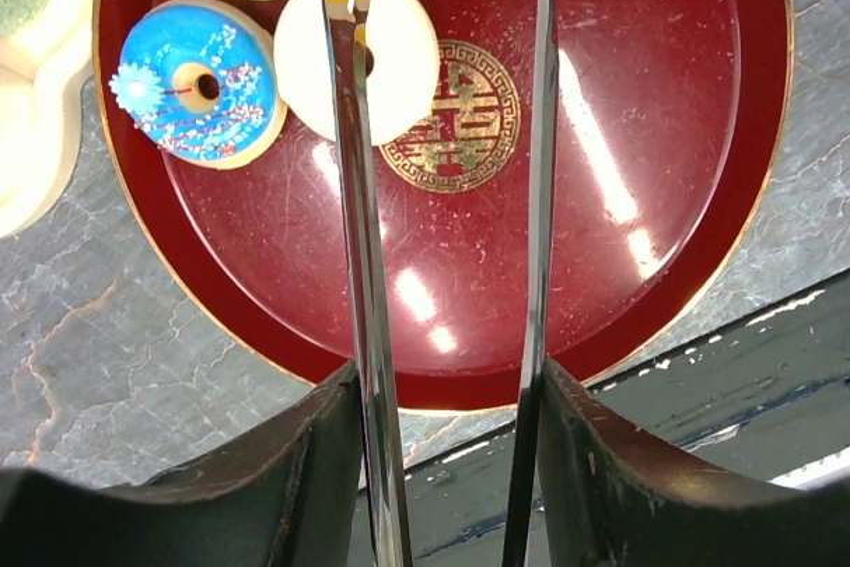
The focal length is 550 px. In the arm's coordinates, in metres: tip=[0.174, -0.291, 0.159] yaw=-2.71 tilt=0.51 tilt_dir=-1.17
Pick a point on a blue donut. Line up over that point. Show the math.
Blue donut: pixel (198, 88)
Going straight down, the gripper lands at: (447, 240)
Gap right in the picture ≈ -0.106 m
Gap up in the picture ≈ 0.074 m
Picture right, in the arm's axes = (cos(yaw), sin(yaw)) = (cos(-2.71), sin(-2.71)) = (-0.908, -0.418)
Picture up, in the arm's axes = (-sin(yaw), cos(yaw)) = (0.418, -0.908)
Move = gap right × picture right + gap up × picture up = -0.106 × (-0.908, -0.418) + 0.074 × (0.418, -0.908) = (0.127, -0.023) m
Target = tip + move = (0.174, -0.291) + (0.127, -0.023) = (0.301, -0.314) m
Length of the move = √(0.127² + (-0.023)²) = 0.129 m
Lined up before moving (within 0.02 m)? 0.129 ≥ 0.02, so no
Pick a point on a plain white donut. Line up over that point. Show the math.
Plain white donut: pixel (399, 53)
Going straight down, the gripper lands at: (447, 240)
Gap right in the picture ≈ -0.018 m
Gap up in the picture ≈ 0.087 m
Picture right, in the arm's axes = (cos(yaw), sin(yaw)) = (cos(-2.71), sin(-2.71)) = (-0.908, -0.418)
Picture up, in the arm's axes = (-sin(yaw), cos(yaw)) = (0.418, -0.908)
Move = gap right × picture right + gap up × picture up = -0.018 × (-0.908, -0.418) + 0.087 × (0.418, -0.908) = (0.053, -0.071) m
Target = tip + move = (0.174, -0.291) + (0.053, -0.071) = (0.227, -0.362) m
Length of the move = √(0.053² + (-0.071)²) = 0.089 m
Lined up before moving (within 0.02 m)? 0.089 ≥ 0.02, so no
